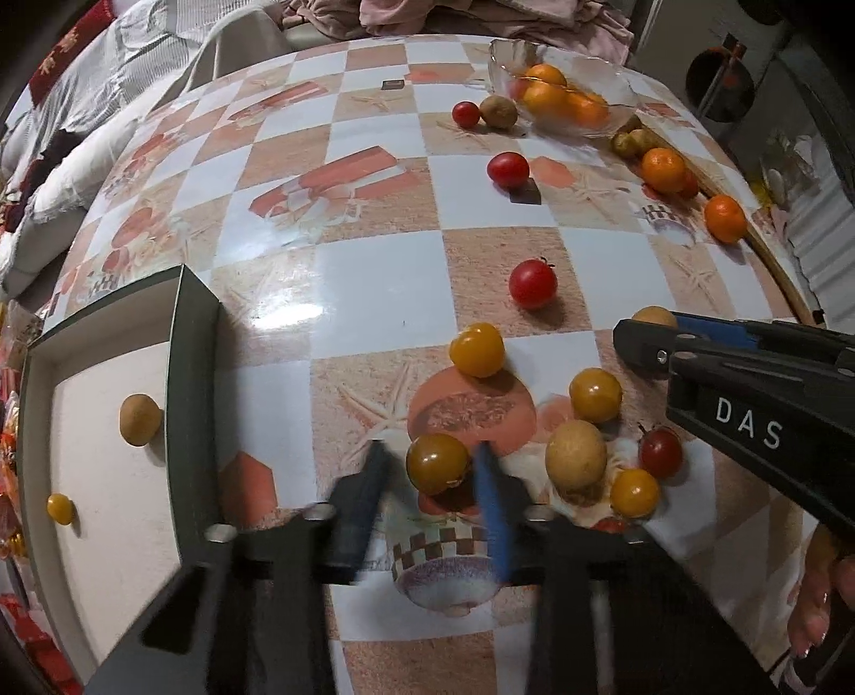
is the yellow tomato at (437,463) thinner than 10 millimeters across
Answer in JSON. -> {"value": false}
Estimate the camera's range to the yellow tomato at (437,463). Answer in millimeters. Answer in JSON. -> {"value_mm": 108}
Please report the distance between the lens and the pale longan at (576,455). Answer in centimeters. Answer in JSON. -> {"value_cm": 10.7}
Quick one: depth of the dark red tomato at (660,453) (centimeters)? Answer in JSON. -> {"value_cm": 11.0}
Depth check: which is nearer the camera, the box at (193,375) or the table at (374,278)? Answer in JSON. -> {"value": "box"}
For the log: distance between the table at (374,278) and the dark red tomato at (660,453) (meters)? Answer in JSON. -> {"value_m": 0.151}
